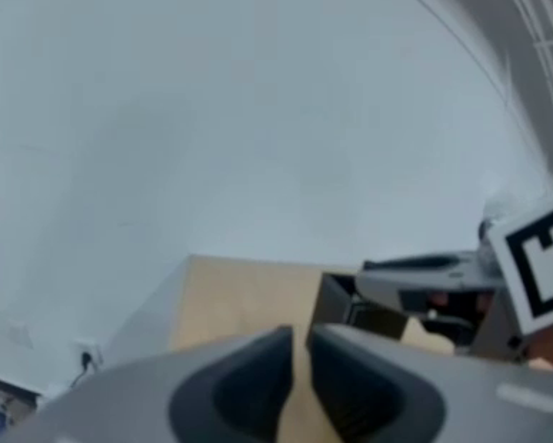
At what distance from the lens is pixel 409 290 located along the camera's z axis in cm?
14.0

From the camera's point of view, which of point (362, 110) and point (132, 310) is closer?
point (132, 310)

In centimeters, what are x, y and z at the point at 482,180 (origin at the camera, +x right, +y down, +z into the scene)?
(131.4, -26.7, 101.4)

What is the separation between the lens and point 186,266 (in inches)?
23.03

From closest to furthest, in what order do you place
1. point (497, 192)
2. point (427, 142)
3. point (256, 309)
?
point (256, 309)
point (427, 142)
point (497, 192)

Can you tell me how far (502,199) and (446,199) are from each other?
628mm

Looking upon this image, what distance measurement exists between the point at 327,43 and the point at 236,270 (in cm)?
75.6

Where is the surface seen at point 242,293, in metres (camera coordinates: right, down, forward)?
(-0.070, 0.145, 0.422)

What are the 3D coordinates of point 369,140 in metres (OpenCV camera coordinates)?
(0.324, -0.288, 0.689)

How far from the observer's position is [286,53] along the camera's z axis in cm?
54.5

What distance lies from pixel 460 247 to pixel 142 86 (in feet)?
5.48

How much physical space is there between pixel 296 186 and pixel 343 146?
21.4 centimetres

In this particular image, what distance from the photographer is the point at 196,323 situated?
0.30m

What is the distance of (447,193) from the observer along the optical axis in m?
0.89

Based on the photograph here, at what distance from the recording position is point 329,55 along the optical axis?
22.95 inches

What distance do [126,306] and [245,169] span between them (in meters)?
0.52

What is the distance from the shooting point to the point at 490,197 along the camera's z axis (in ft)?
3.47

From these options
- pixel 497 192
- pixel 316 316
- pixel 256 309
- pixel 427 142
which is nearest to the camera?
pixel 316 316

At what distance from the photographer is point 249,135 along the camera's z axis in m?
0.57

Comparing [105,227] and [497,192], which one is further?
[497,192]

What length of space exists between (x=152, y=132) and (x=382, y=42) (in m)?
0.87

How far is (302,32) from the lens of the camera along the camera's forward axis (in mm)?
542

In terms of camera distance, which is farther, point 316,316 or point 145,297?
point 145,297
